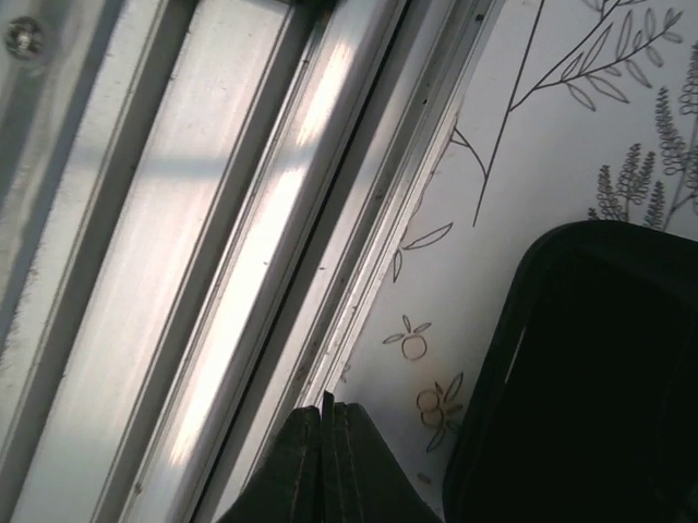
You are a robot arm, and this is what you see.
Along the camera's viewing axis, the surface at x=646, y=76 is 100 millimetres out.
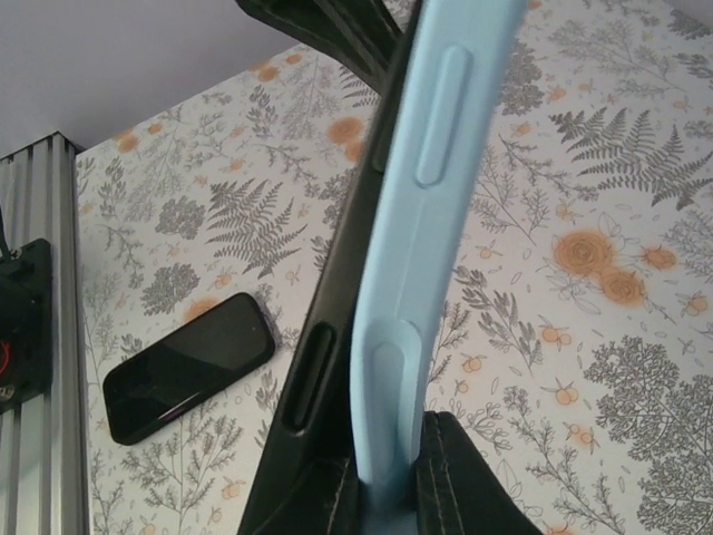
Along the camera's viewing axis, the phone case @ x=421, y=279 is 62 millimetres out.
